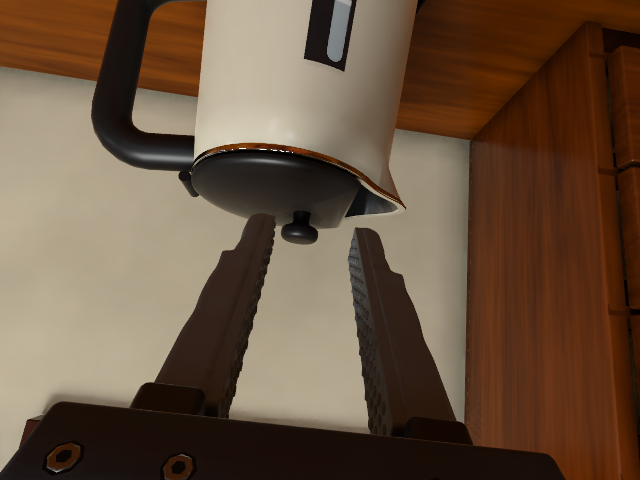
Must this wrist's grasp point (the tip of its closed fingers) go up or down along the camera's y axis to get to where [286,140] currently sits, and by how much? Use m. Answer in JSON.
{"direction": "up", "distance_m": 0.050}

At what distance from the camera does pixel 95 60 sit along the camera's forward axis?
0.469 meters

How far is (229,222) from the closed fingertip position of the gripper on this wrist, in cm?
33.7

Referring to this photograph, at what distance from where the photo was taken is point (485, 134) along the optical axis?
1.625 feet

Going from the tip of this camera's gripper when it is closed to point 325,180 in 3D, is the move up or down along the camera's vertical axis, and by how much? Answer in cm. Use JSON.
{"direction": "up", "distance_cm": 3.1}

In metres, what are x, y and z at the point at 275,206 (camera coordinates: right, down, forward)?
(-0.028, -0.021, 0.236)

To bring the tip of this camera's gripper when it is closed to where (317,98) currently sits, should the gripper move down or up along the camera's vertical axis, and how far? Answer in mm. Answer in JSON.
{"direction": "up", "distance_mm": 73}

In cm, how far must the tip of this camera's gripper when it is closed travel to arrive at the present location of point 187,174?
10.6

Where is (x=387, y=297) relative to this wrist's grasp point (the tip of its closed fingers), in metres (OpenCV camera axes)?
(0.024, 0.019, -0.053)

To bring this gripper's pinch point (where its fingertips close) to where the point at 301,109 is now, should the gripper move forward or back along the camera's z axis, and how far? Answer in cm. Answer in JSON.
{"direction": "forward", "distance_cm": 2.5}

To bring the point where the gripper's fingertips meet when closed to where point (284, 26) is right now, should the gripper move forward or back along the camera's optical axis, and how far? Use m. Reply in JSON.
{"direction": "forward", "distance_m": 0.031}

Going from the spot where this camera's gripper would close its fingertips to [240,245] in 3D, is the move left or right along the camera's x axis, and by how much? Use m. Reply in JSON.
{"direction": "left", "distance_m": 0.025}

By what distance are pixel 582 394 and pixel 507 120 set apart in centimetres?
30.6

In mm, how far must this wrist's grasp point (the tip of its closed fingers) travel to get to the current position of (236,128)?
76

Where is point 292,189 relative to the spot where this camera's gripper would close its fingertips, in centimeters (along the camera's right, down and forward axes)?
(-1.2, -2.7, 4.1)

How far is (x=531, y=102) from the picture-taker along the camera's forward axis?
40.0cm

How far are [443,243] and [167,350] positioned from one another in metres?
0.373

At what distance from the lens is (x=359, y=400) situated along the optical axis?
447mm

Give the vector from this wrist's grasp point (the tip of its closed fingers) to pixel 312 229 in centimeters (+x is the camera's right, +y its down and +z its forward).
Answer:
(-0.1, -0.6, 6.5)

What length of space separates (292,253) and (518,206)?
265 millimetres
